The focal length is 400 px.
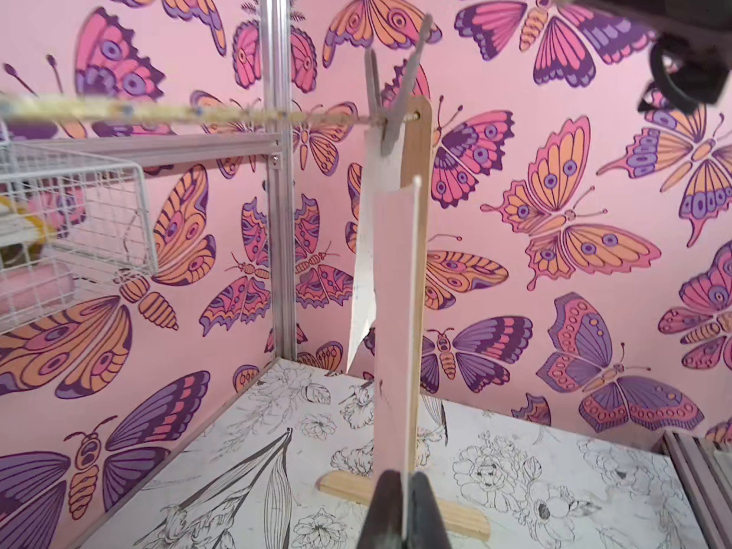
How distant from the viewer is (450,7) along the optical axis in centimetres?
57.6

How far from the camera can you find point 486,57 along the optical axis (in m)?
0.577

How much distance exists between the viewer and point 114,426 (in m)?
0.549

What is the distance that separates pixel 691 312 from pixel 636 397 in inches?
6.50

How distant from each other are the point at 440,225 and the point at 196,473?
1.664 feet

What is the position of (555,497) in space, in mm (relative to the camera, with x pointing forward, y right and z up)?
(529, 265, -290)

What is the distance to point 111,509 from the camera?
54.9 cm

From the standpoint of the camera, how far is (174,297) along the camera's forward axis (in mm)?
613

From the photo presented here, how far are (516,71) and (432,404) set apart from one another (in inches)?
20.99

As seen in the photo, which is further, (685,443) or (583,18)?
(685,443)

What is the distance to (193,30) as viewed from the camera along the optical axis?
22.37 inches

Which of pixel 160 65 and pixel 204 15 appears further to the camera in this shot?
pixel 204 15

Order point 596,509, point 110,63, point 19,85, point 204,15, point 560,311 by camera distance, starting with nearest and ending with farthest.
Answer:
point 19,85 → point 110,63 → point 596,509 → point 204,15 → point 560,311

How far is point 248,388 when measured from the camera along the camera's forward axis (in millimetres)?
792

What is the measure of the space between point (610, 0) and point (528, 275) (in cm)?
56.0

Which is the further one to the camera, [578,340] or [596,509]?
[578,340]

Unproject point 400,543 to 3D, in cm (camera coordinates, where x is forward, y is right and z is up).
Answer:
(7.2, 0.7, -4.6)

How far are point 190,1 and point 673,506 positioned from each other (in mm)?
920

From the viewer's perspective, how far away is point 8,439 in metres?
0.441

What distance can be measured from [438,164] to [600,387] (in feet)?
1.515

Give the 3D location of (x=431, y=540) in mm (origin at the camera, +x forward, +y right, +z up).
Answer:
(70, 12, -44)

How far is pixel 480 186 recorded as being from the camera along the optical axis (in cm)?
63.8

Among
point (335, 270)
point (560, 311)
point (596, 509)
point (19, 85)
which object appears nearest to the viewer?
point (19, 85)
